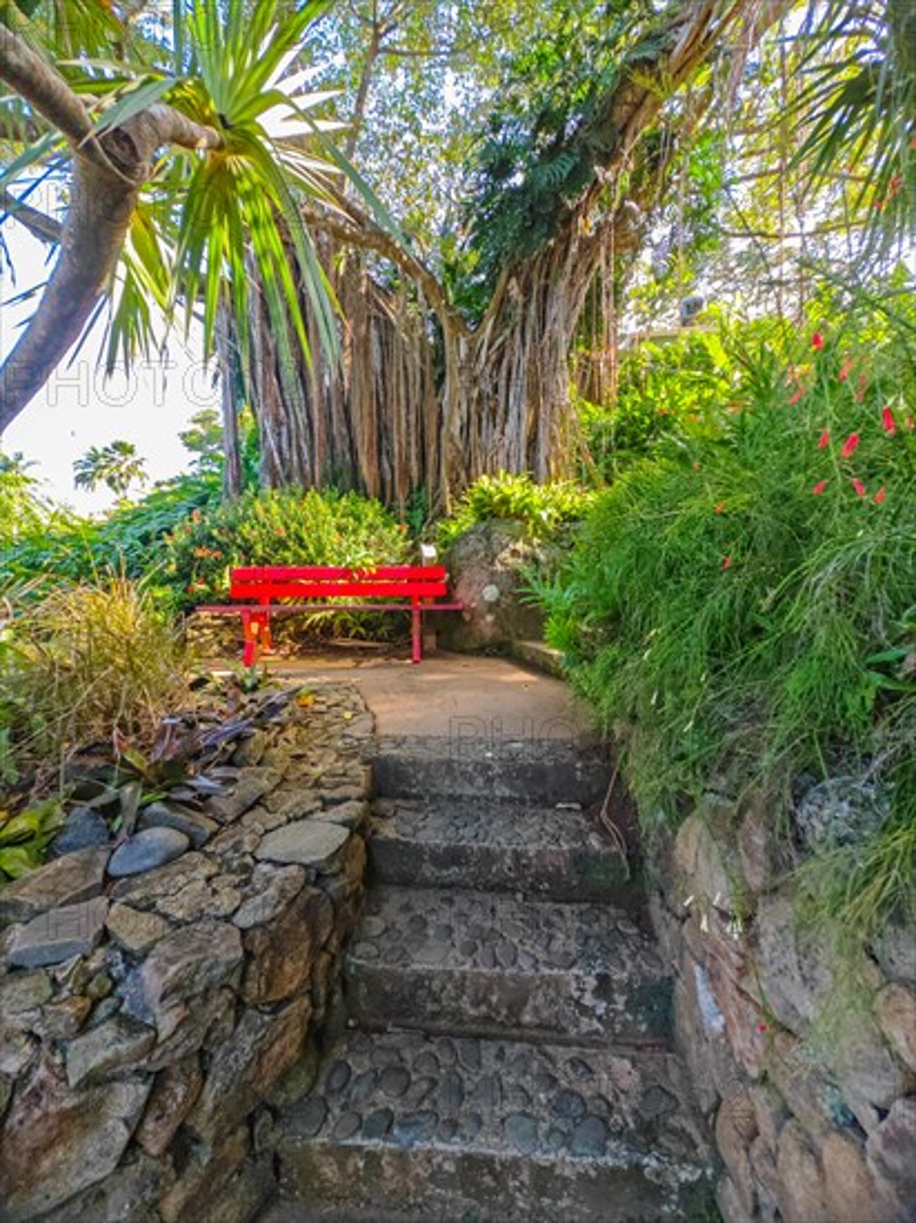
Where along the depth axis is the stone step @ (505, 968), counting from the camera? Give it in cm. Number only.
225.3
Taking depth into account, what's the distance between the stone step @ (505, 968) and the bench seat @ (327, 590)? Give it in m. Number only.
2.734
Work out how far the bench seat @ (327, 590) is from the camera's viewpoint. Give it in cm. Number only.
436.8
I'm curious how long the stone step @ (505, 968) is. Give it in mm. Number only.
1126
